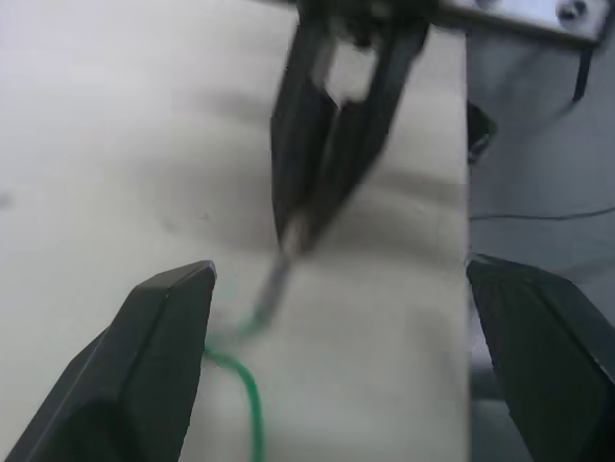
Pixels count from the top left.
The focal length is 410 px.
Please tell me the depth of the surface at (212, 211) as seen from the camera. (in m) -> 0.145 m
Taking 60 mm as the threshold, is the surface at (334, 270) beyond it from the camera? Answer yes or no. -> yes
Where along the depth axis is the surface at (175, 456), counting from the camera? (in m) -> 0.071 m
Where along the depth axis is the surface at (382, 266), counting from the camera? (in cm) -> 13.8 cm
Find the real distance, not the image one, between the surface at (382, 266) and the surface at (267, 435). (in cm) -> 6.3 cm
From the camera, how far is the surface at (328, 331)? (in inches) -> 4.9 in
